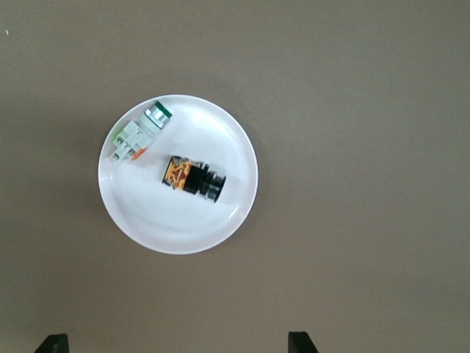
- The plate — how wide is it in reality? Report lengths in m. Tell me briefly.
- About 0.184 m, judging by the image.
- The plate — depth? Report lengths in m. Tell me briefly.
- Around 0.456 m.
